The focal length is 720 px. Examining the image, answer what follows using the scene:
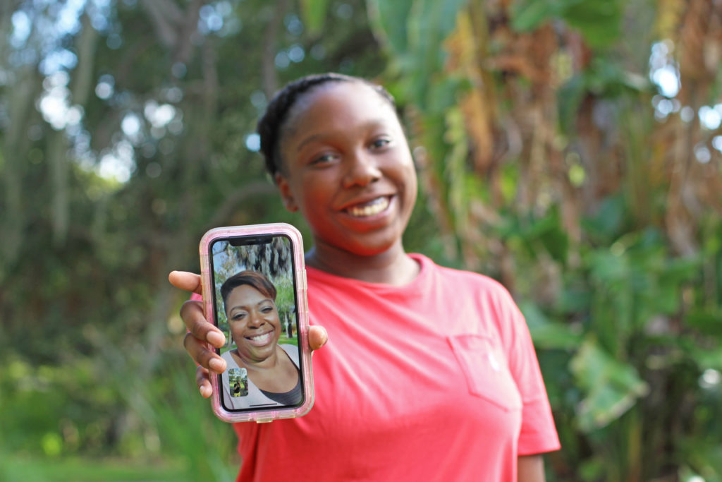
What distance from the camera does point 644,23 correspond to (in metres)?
3.99

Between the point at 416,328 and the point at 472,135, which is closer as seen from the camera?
the point at 416,328

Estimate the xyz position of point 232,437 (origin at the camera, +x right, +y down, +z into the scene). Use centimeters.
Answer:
(-55, 84, 309)

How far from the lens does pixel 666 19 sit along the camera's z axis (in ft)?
12.5

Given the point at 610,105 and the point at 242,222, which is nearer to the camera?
the point at 610,105

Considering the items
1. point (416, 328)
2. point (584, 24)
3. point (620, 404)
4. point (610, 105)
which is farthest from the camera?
point (610, 105)

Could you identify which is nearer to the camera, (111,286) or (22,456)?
(22,456)

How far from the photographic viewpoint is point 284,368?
96 centimetres

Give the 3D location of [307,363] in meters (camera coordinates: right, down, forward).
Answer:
(-0.07, 0.16, 0.95)

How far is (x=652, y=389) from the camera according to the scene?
3789 millimetres

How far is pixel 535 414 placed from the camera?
1240mm

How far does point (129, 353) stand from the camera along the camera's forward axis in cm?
745

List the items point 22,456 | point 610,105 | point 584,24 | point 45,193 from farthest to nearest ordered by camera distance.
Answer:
point 45,193, point 22,456, point 610,105, point 584,24

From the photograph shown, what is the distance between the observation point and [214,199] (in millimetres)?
7664

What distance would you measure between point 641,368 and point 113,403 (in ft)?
19.8

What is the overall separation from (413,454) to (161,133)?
23.6ft

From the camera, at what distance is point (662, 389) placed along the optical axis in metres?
3.81

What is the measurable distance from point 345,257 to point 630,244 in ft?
9.65

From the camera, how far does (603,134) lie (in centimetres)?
437

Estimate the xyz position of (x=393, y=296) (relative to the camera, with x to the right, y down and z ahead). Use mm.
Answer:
(52, 90, 1180)

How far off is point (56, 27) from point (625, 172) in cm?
525

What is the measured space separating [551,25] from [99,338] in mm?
5092

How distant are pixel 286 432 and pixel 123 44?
777 centimetres
